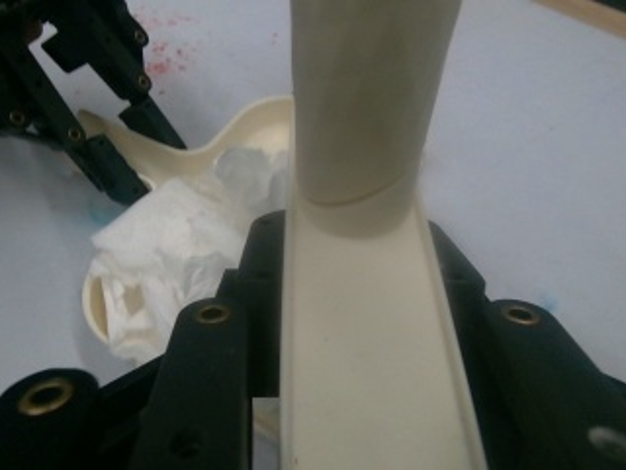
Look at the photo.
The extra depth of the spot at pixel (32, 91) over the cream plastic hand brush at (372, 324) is 9.4 cm.
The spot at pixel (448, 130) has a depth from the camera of 26.8 cm.
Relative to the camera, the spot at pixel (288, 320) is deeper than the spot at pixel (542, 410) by 2.3 cm.
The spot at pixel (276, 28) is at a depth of 34.6 cm.
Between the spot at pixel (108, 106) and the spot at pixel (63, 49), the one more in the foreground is the spot at pixel (63, 49).
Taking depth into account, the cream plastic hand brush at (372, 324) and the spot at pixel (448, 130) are 22.2 cm apart.
